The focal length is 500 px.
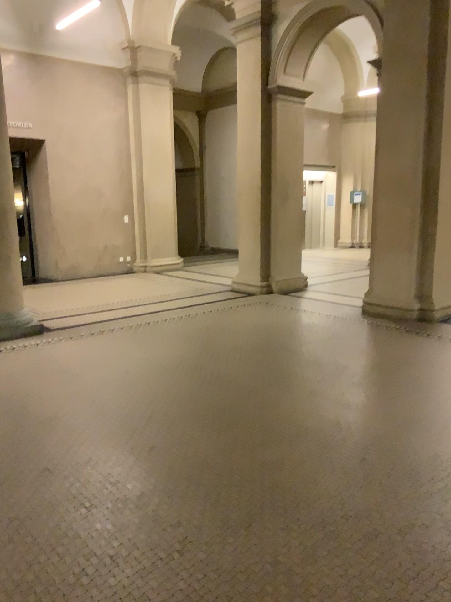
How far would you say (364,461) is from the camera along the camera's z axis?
2764 millimetres

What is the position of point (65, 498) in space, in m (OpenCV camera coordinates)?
(-0.78, 1.00, 2.45)

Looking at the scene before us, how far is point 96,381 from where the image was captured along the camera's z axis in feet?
13.3

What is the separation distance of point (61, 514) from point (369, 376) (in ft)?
8.61

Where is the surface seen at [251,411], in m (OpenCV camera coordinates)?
(0.19, 0.81, 3.45)

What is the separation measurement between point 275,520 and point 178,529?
0.44m

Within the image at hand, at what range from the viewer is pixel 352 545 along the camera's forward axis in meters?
2.11

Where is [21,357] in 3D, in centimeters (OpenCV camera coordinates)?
(-188, 58, 463)

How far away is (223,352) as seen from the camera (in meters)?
4.76

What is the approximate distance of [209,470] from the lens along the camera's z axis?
106 inches

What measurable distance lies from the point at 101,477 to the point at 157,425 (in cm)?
66

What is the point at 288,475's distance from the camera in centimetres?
264

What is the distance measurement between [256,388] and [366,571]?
197cm

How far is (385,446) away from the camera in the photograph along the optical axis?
2.92 meters

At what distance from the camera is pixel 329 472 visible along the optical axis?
265 cm

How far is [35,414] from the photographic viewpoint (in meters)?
3.43

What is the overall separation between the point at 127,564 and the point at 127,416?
1425 millimetres
